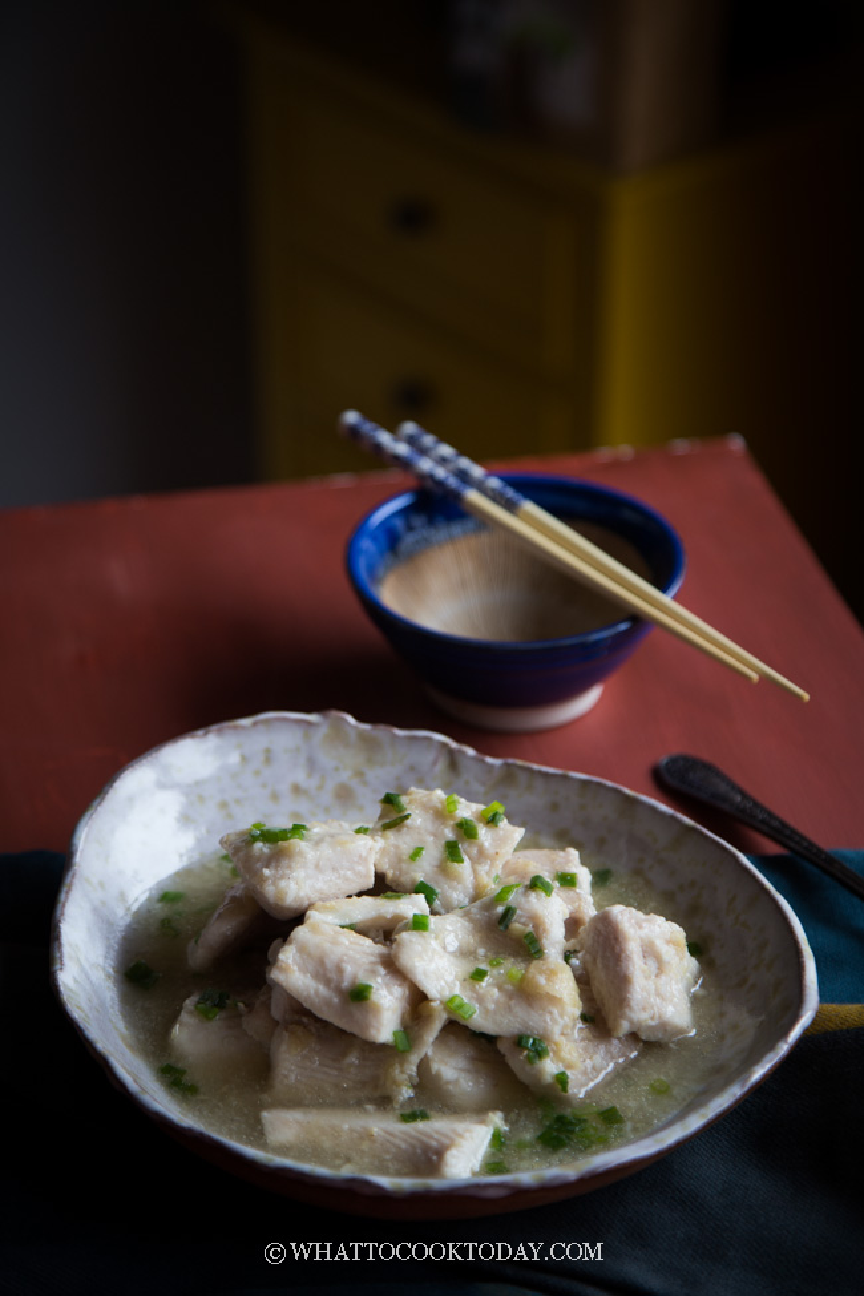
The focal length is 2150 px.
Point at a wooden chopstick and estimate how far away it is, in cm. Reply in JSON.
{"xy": [546, 537], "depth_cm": 88.2}
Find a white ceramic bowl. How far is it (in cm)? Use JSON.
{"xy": [346, 787], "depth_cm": 78.9}
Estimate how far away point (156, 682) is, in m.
0.90
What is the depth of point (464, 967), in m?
0.68
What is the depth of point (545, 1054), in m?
0.66
